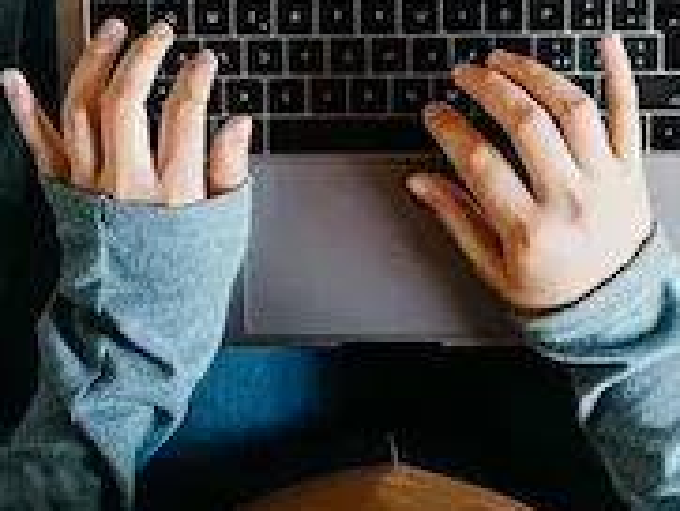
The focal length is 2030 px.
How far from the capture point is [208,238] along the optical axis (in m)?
0.92

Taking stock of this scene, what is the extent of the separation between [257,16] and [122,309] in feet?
0.50

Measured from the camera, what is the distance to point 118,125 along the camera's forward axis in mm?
912

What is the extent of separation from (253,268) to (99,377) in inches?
3.7

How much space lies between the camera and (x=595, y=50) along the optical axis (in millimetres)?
953

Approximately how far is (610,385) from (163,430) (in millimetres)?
220

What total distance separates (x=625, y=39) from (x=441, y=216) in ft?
0.40

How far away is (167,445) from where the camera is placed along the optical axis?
40.8 inches

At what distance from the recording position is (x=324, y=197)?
98cm

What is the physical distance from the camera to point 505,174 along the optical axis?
906 mm

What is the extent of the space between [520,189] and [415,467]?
0.17m

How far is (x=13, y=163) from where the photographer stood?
1.03 metres

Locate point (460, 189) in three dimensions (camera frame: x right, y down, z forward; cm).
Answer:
(6, -3, 95)

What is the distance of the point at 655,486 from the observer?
914mm

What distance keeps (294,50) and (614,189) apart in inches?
6.7

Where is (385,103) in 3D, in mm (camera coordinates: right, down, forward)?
(22, -73, 966)

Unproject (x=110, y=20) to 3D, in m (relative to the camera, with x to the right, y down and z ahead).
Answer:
(-0.11, -0.11, 0.94)

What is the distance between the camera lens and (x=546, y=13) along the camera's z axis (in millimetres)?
950
